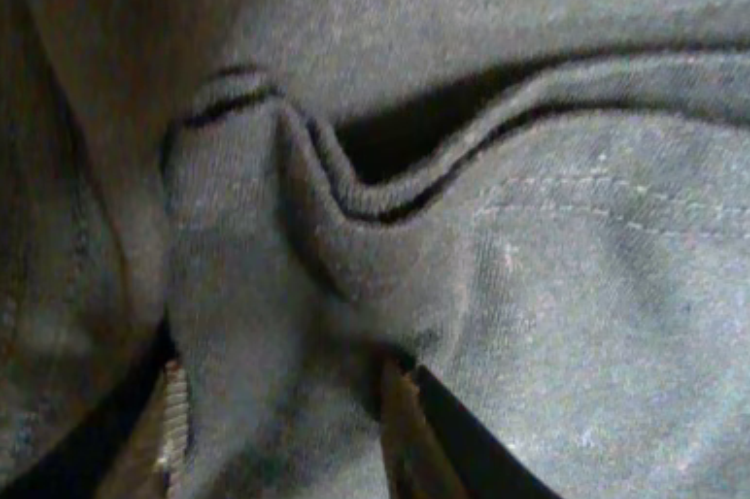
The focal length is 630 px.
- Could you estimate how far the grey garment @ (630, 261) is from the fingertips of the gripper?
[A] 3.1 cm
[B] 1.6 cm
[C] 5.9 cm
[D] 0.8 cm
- C
